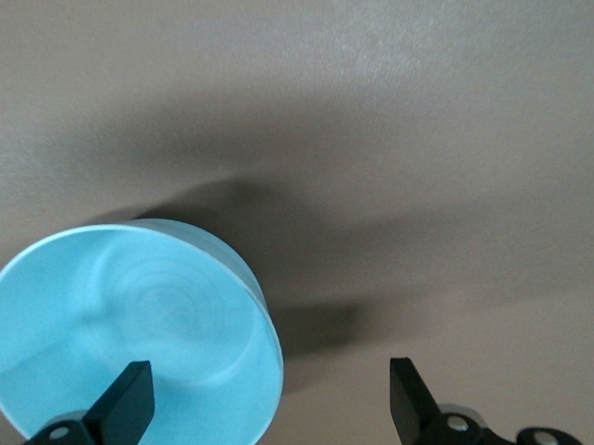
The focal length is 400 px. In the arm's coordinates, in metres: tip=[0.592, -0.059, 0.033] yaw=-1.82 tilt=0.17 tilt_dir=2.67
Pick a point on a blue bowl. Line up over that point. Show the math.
Blue bowl: at (120, 334)
Spot straight below the gripper: (274, 349)
Error right in the image ≈ -0.081 m
Error up in the image ≈ -0.008 m (as if seen from straight overhead; perspective puts the point's pixel above the landing spot)
Image right, in the arm's axes = (cos(yaw), sin(yaw)) = (cos(-1.82), sin(-1.82)) = (-0.247, -0.969)
Image up, in the arm's axes = (-sin(yaw), cos(yaw)) = (0.969, -0.247)
Move = error right * image right + error up * image up = -0.081 * (-0.247, -0.969) + (-0.008) * (0.969, -0.247) = (0.012, 0.080) m
Goal = tip + move = (0.592, -0.059) + (0.012, 0.080) = (0.604, 0.021) m
Distance to move = sqrt(0.012^2 + 0.080^2) = 0.081 m
Lined up already (within 0.02 m)? 0.081 >= 0.02, so no
